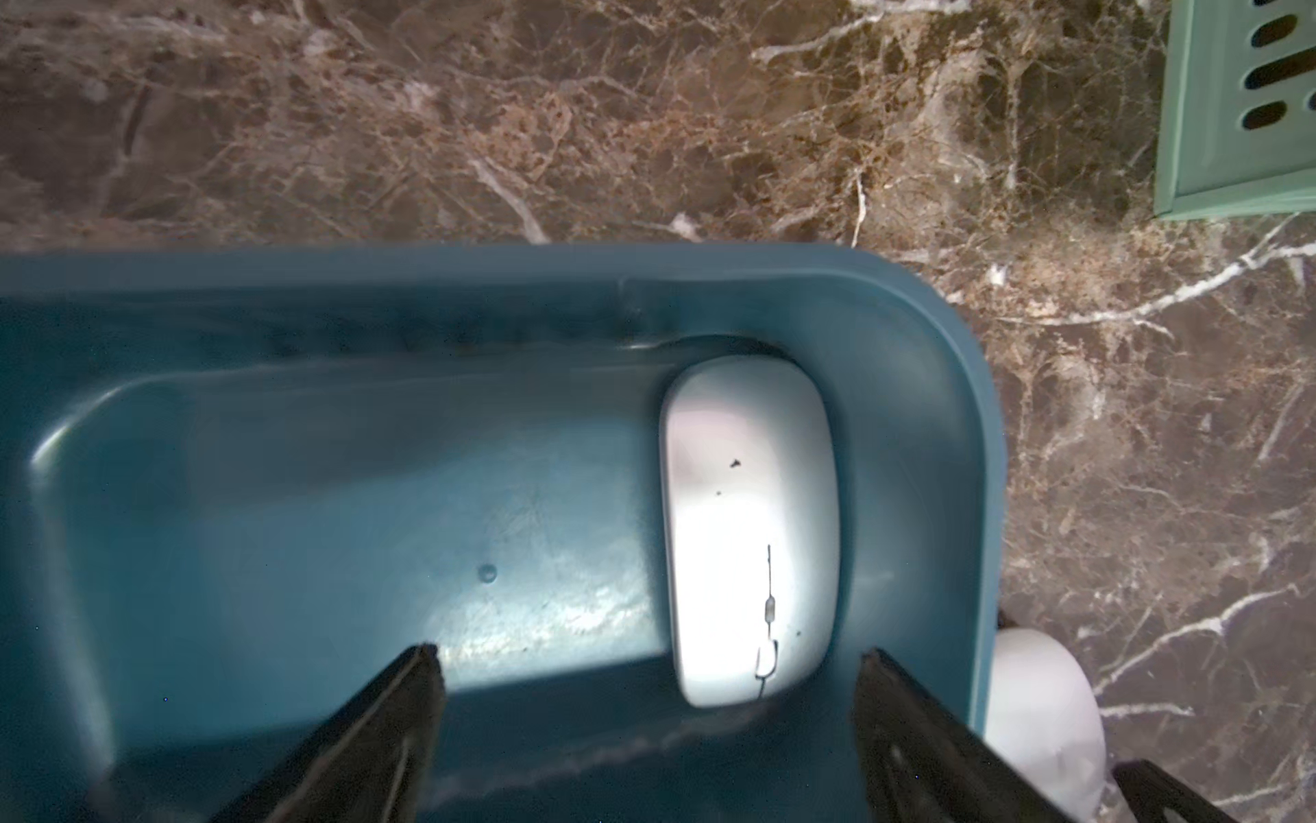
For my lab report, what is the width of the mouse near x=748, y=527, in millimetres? 55 millimetres
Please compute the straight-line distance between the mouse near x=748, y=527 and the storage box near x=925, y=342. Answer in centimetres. 6.6 centimetres
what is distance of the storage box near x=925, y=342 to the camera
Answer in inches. 3.9 inches
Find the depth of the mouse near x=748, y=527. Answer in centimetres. 13.6 centimetres
